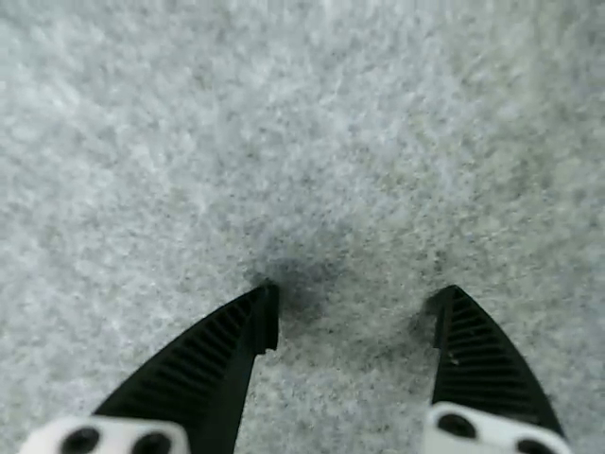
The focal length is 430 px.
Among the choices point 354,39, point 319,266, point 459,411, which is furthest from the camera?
point 319,266

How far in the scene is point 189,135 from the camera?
0.425ft

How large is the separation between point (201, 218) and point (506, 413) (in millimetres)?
99

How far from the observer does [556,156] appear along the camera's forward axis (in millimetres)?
128

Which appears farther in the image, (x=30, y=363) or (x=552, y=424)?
(x=30, y=363)

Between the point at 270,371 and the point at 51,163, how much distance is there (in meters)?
0.103

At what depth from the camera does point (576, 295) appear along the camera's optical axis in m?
0.145

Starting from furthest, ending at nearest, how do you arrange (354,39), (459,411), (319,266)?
(319,266) > (354,39) > (459,411)

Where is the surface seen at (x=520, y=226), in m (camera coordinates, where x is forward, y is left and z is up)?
(0.137, -0.072, -0.002)

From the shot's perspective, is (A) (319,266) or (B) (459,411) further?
(A) (319,266)

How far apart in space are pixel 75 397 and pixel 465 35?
0.607 feet

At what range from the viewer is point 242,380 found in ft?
0.359

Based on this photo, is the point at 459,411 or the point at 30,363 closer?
the point at 459,411

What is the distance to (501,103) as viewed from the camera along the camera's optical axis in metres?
0.124

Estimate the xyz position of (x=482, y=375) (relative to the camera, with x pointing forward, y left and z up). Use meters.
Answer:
(0.088, -0.039, -0.031)

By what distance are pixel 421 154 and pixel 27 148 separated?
12.0cm

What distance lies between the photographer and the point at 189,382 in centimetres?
8.9

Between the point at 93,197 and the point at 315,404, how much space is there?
11.0cm

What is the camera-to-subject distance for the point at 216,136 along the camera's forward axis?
5.10 inches

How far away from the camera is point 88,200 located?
0.138 metres

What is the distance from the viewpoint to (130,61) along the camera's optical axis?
4.80 inches

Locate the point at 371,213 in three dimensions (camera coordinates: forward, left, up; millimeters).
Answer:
(137, -26, 2)
